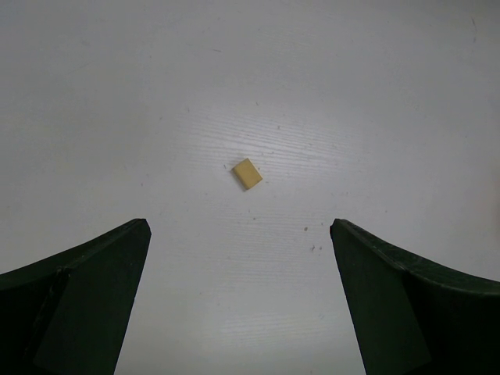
1. Give me the depth of the eraser.
about 36.6 cm
2. Is the eraser small enough across to fit a 1 cm opening?
no
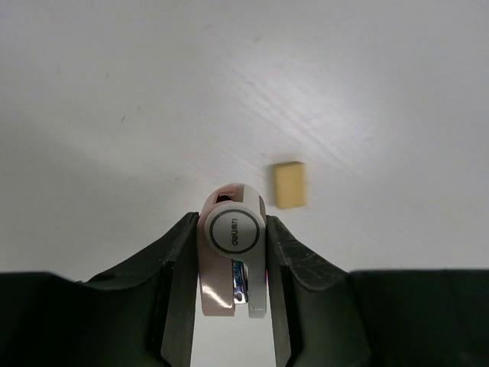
3. Give me the depth of the tan eraser cube.
about 21.5 cm
4. Is the tan eraser cube small enough across to fit a 5 cm opening?
yes
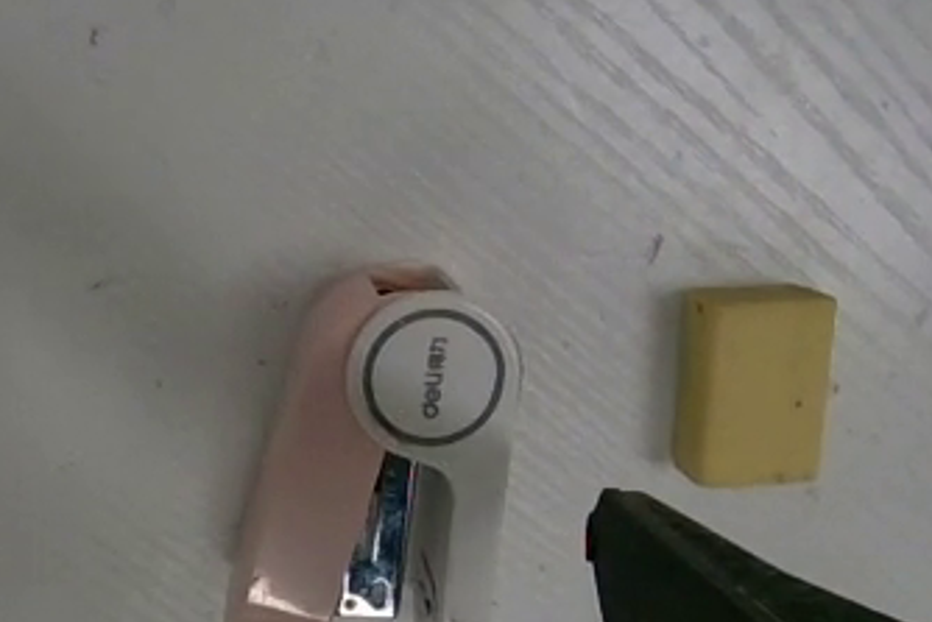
5. Give me the depth of the tiny tan eraser cube.
about 17.9 cm
